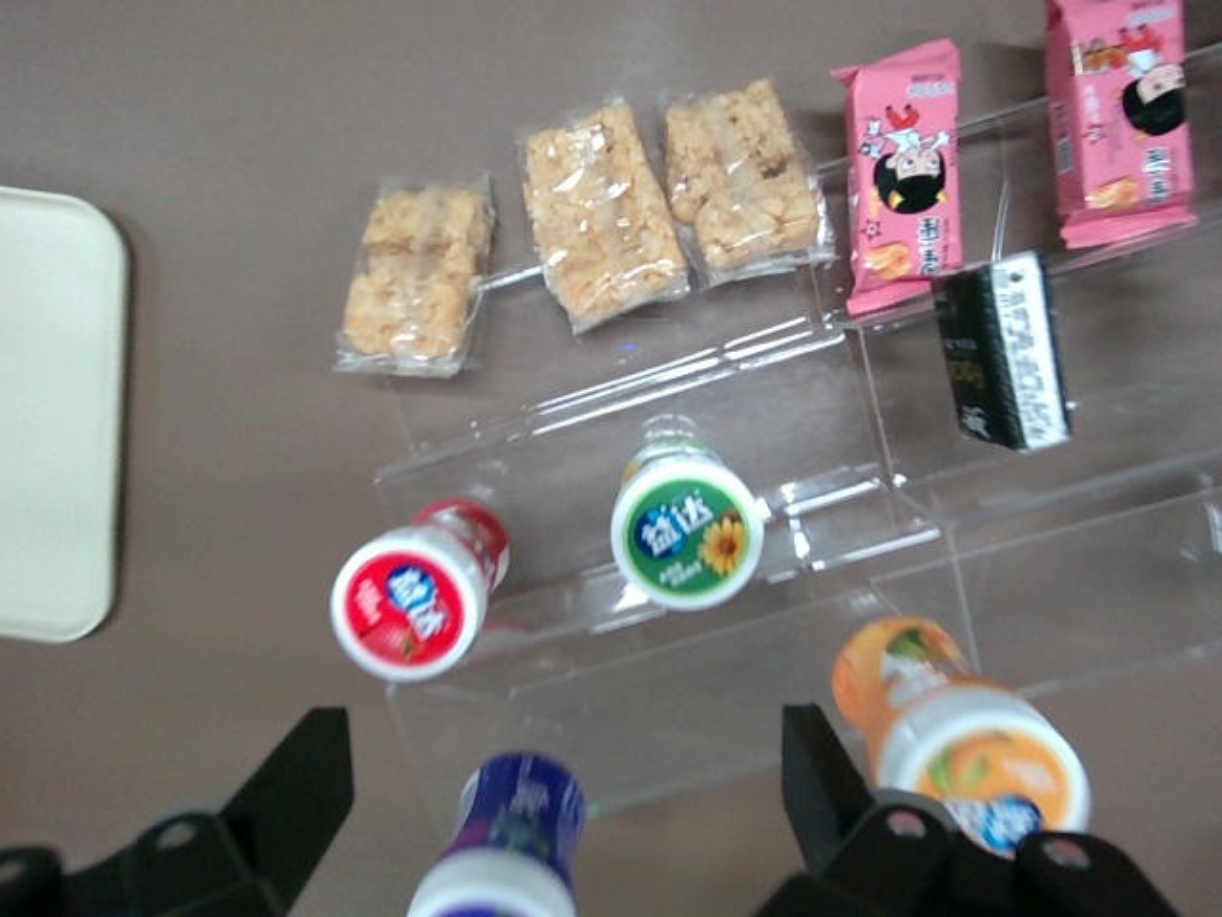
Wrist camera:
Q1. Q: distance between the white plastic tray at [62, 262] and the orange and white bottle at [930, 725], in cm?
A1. 50.9 centimeters.

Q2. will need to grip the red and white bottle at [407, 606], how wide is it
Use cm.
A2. 5.3 centimeters.

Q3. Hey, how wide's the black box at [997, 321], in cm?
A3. 4.6 centimeters.

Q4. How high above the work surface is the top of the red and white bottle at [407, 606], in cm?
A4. 17.0 centimeters.

